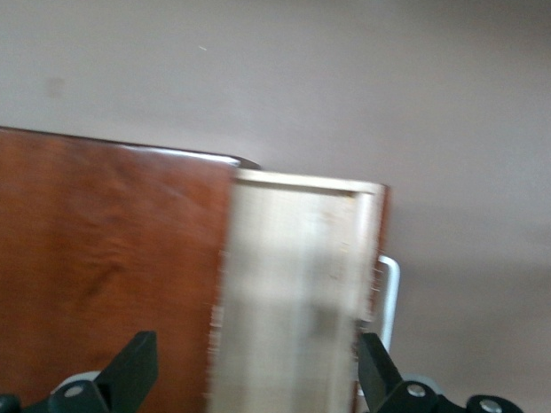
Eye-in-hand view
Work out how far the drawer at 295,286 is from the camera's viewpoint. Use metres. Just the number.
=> 0.413
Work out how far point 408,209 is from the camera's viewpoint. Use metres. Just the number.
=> 0.514
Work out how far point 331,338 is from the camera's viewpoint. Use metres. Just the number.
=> 0.419
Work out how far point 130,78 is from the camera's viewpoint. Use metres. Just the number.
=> 0.515
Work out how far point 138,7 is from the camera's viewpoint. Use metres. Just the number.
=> 0.505
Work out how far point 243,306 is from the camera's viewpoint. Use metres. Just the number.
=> 0.411
